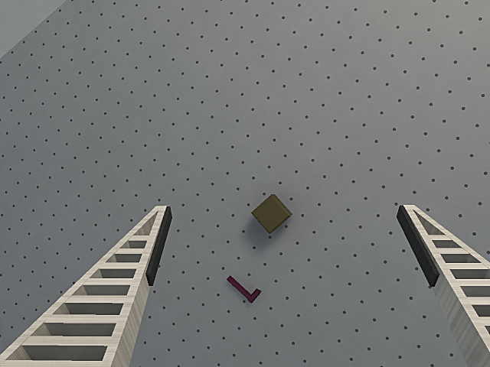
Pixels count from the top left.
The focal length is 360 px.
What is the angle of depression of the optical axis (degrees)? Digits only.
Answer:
78
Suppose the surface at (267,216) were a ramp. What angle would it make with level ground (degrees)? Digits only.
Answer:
0
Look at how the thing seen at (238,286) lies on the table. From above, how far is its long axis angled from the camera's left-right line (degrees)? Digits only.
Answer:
40
